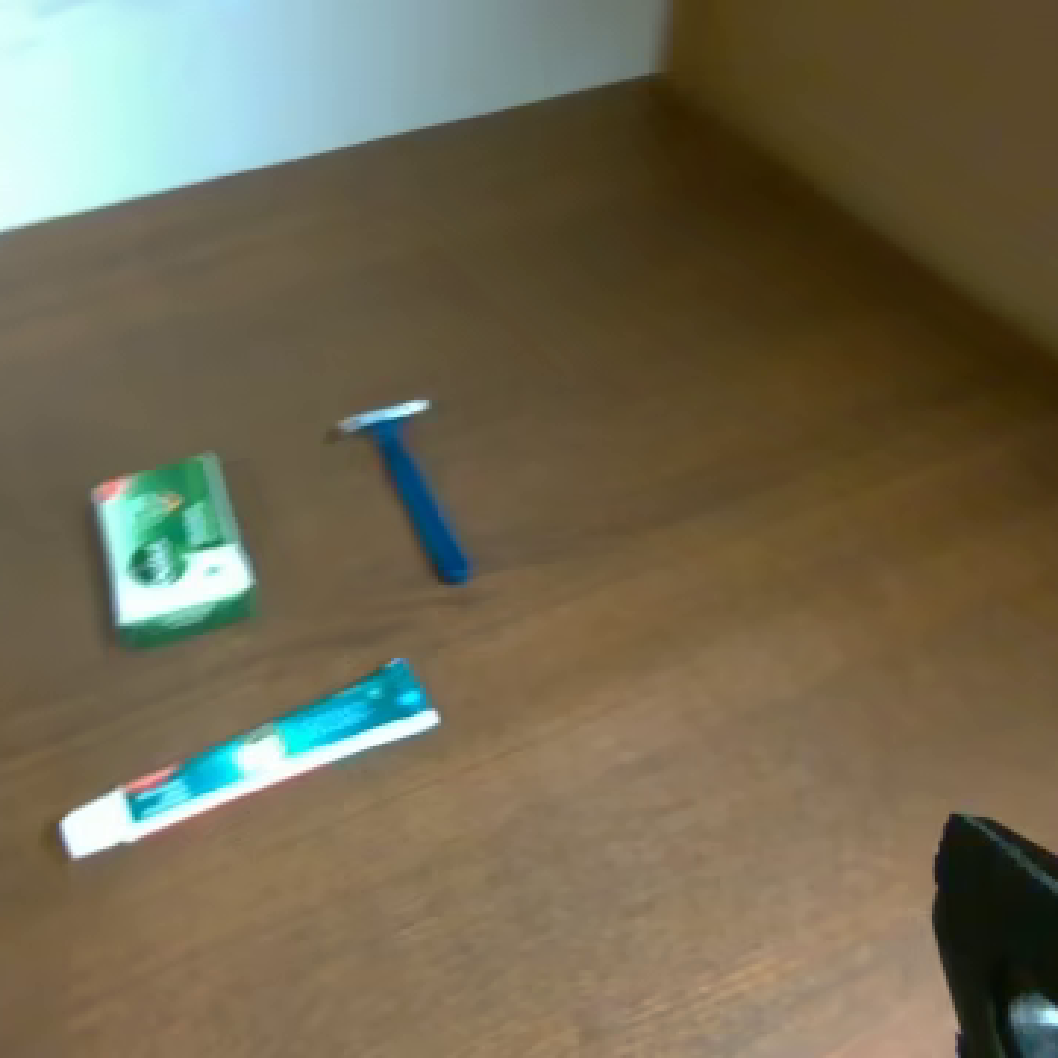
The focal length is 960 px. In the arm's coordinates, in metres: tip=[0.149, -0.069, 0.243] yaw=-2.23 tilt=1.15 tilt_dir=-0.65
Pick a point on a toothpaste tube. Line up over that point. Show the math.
Toothpaste tube: pixel (374, 715)
Spot straight below the gripper: below the image
Offset right in the image ≈ -0.030 m
Offset up in the image ≈ 0.161 m
Image right, in the arm's axes = (cos(yaw), sin(yaw)) = (cos(-2.23), sin(-2.23)) = (-0.612, -0.790)
Image up, in the arm's axes = (-sin(yaw), cos(yaw)) = (0.790, -0.612)
Move = offset right * image right + offset up * image up = -0.030 * (-0.612, -0.790) + 0.161 * (0.790, -0.612) = (0.146, -0.075) m
Goal = tip + move = (0.149, -0.069) + (0.146, -0.075) = (0.295, -0.144) m
Length of the move = sqrt(0.146^2 + (-0.075)^2) = 0.164 m
Lined up before the move (within 0.02 m)? 0.164 >= 0.02, so no
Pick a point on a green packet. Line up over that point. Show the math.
Green packet: pixel (180, 568)
Spot straight below the gripper: below the image
Offset right in the image ≈ -0.116 m
Offset up in the image ≈ 0.225 m
Image right, in the arm's axes = (cos(yaw), sin(yaw)) = (cos(-2.23), sin(-2.23)) = (-0.612, -0.790)
Image up, in the arm's axes = (-sin(yaw), cos(yaw)) = (0.790, -0.612)
Move = offset right * image right + offset up * image up = -0.116 * (-0.612, -0.790) + 0.225 * (0.790, -0.612) = (0.249, -0.046) m
Goal = tip + move = (0.149, -0.069) + (0.249, -0.046) = (0.398, -0.115) m
Length of the move = sqrt(0.249^2 + (-0.046)^2) = 0.253 m
Lined up before the move (within 0.02 m)? 0.253 >= 0.02, so no
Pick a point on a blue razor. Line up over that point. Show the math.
Blue razor: pixel (383, 424)
Spot straight below the gripper: below the image
Offset right in the image ≈ -0.034 m
Offset up in the image ≈ 0.338 m
Image right, in the arm's axes = (cos(yaw), sin(yaw)) = (cos(-2.23), sin(-2.23)) = (-0.612, -0.790)
Image up, in the arm's axes = (-sin(yaw), cos(yaw)) = (0.790, -0.612)
Move = offset right * image right + offset up * image up = -0.034 * (-0.612, -0.790) + 0.338 * (0.790, -0.612) = (0.288, -0.180) m
Goal = tip + move = (0.149, -0.069) + (0.288, -0.180) = (0.437, -0.249) m
Length of the move = sqrt(0.288^2 + (-0.180)^2) = 0.340 m
Lined up before the move (within 0.02 m)? 0.340 >= 0.02, so no
